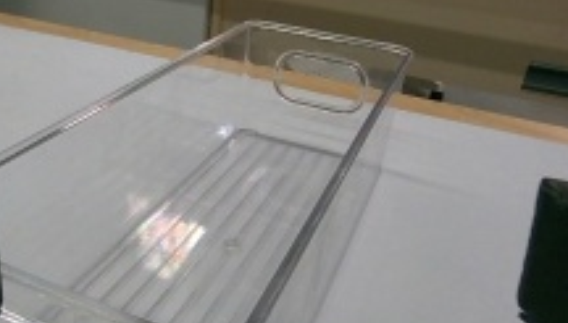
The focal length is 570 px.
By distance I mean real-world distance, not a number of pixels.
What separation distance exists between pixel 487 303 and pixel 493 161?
0.15 m

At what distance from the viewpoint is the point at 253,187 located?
12.22 inches

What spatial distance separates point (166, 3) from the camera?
5.147ft

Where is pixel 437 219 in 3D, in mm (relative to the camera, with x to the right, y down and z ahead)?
(79, 30, 312)

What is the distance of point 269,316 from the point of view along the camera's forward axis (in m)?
0.12

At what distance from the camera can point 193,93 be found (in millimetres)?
293

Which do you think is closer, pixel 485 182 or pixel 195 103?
pixel 195 103

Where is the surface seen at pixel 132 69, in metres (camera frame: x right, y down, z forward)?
(-0.125, -0.076, 0.460)

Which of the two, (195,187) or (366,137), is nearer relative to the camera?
(366,137)

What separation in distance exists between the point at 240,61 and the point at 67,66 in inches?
7.36

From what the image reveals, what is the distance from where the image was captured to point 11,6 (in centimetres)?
172.2

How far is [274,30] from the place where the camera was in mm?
329

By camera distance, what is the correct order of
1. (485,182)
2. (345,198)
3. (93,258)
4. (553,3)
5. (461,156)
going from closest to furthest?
(345,198)
(93,258)
(485,182)
(461,156)
(553,3)

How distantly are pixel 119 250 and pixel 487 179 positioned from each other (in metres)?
0.23

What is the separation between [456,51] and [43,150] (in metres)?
1.36

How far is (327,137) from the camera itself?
359 mm

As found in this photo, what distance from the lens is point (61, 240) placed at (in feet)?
0.68

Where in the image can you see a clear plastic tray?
(245, 177)
